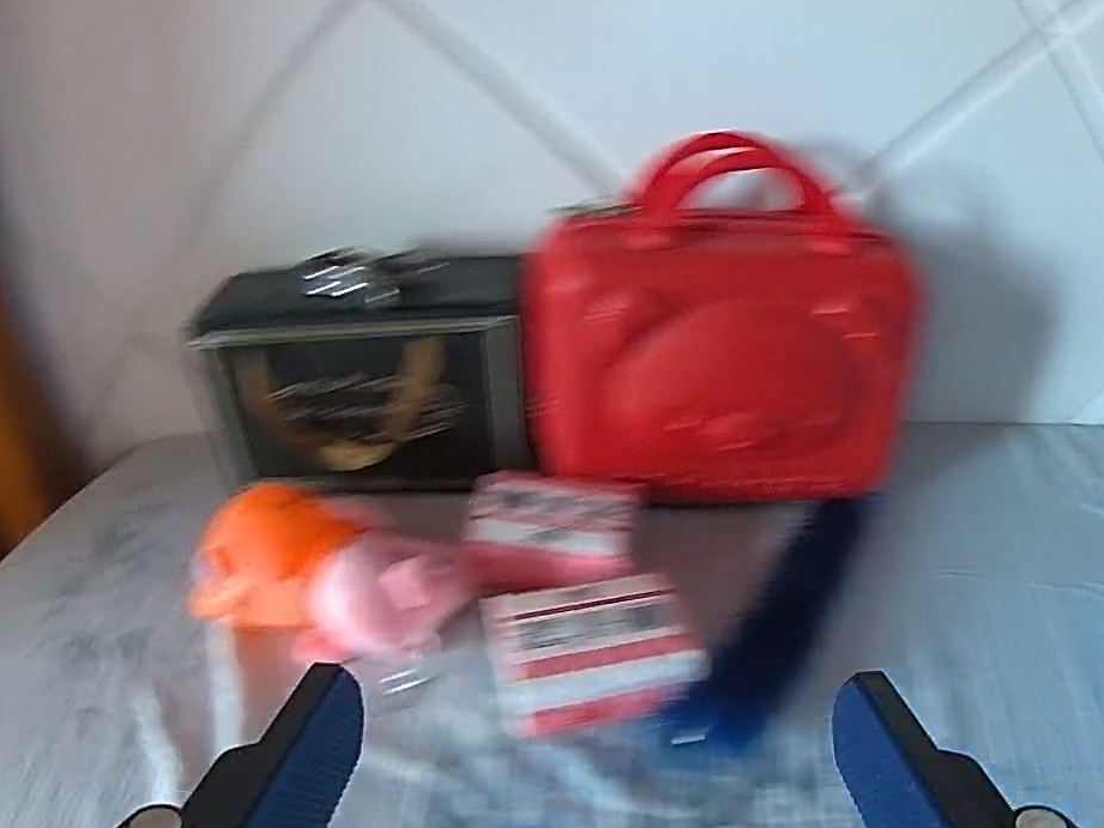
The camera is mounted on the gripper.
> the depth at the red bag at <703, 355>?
About 48.3 centimetres
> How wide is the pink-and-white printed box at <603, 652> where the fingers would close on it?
About 11.8 centimetres
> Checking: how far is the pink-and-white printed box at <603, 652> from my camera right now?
About 42.4 centimetres
